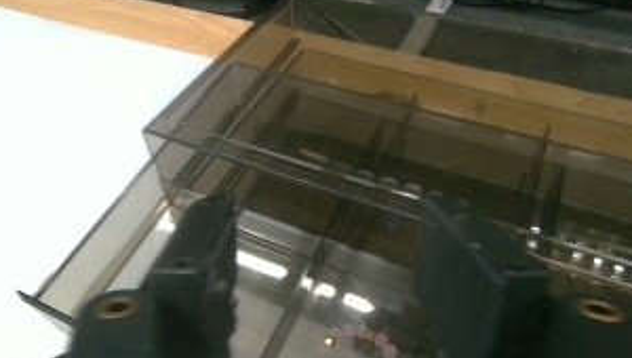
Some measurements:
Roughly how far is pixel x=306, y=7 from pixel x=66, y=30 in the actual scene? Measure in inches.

Around 11.6 in.

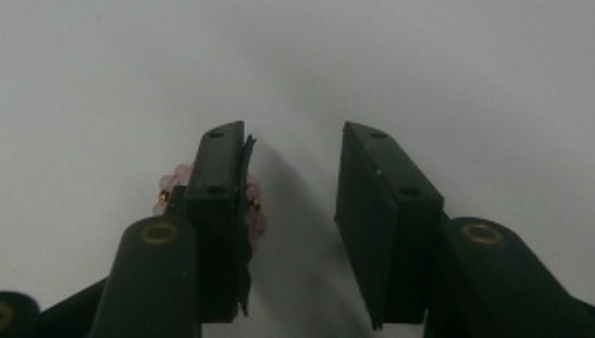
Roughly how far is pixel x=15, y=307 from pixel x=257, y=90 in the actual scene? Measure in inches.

Around 3.4 in.

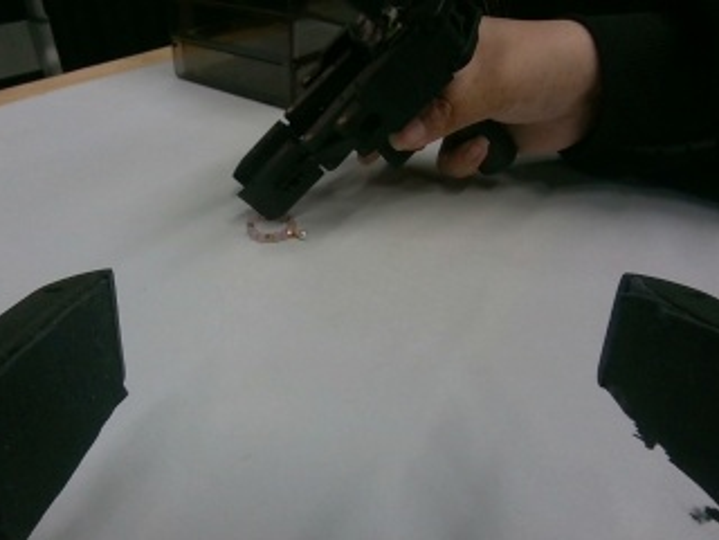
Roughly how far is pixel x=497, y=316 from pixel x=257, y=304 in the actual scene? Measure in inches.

Around 4.1 in.

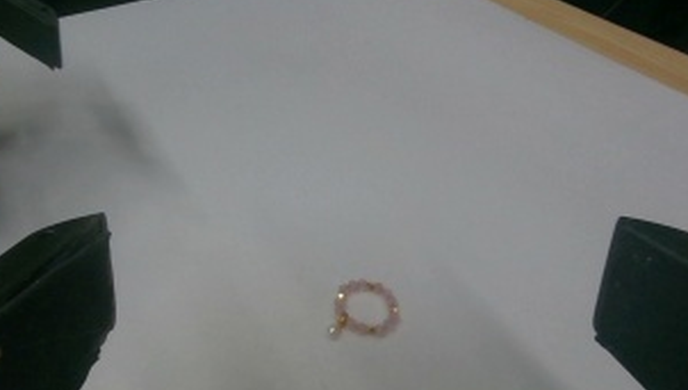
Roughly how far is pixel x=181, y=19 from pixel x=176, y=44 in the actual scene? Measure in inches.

Around 1.7 in.

